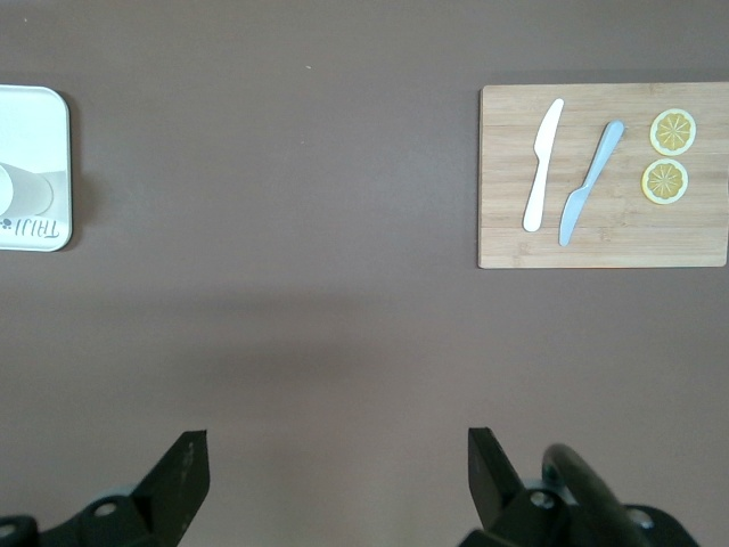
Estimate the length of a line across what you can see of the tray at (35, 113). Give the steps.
Physical span ≈ 22.1 cm
Edges: (36, 87), (36, 251)
Apparent span = 251 - 87 = 164 px
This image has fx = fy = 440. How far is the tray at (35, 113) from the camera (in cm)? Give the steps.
Distance from the camera = focal length × physical span / apparent span = 440 × 22.1 / 164 = 59.3 cm
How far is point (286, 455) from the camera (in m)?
0.640
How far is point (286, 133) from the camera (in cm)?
59.3
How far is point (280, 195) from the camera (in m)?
0.602
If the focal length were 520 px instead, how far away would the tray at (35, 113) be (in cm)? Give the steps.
Distance from the camera = focal length × physical span / apparent span = 520 × 22.1 / 164 = 70.1 cm
